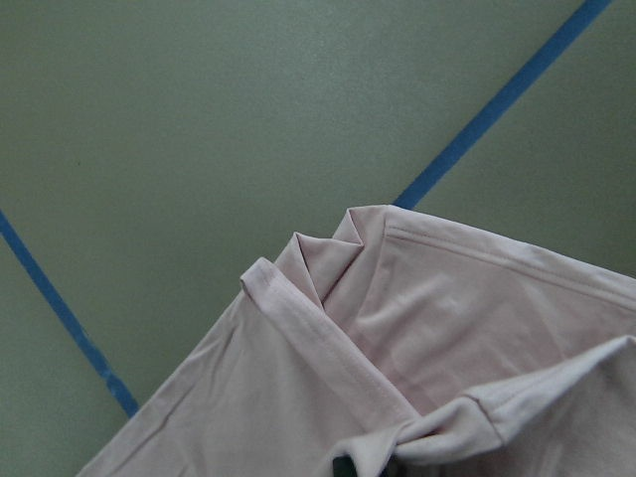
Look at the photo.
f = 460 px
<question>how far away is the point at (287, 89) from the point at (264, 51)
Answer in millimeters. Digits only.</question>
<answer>31</answer>
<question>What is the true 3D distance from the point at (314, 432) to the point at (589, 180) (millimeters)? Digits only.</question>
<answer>189</answer>
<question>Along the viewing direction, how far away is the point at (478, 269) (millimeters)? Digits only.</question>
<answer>231</answer>
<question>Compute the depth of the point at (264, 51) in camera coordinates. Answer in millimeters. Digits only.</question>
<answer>281</answer>
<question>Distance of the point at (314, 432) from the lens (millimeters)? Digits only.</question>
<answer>243</answer>
